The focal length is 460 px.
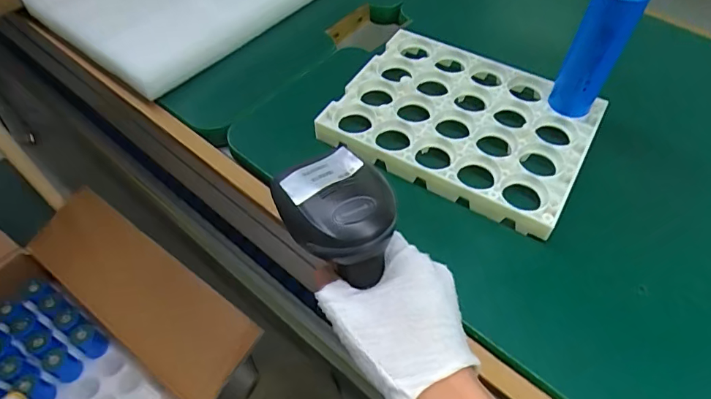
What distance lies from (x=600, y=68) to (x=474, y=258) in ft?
0.667

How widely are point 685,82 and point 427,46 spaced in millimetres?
292

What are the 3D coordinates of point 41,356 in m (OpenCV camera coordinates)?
(-0.606, 0.302, 0.895)

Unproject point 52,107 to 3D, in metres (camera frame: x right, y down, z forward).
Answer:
(-0.856, -0.259, 1.310)

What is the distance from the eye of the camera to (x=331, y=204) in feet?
0.915

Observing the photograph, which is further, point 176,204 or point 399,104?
point 176,204

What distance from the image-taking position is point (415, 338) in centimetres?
27.0

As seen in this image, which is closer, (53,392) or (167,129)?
(167,129)

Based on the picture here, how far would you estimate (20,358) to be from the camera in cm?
88.9

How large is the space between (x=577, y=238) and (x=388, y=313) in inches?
8.31

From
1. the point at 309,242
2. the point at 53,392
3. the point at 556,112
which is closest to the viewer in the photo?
the point at 309,242

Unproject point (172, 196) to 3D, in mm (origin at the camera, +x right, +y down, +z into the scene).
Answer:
(-456, -8, 1155)

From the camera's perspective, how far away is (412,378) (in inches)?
10.32

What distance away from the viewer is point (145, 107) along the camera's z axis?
0.579 meters

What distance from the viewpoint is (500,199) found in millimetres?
404

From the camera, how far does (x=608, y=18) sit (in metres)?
0.372

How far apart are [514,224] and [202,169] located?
0.356 meters

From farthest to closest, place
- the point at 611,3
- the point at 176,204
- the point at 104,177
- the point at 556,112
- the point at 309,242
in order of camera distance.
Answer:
the point at 104,177
the point at 176,204
the point at 556,112
the point at 611,3
the point at 309,242

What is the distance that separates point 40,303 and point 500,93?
99.8cm

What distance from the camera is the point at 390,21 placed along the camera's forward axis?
73.9 cm

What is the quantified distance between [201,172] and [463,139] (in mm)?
311

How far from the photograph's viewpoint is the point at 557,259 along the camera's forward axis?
39.5 cm

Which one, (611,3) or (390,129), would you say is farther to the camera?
(390,129)
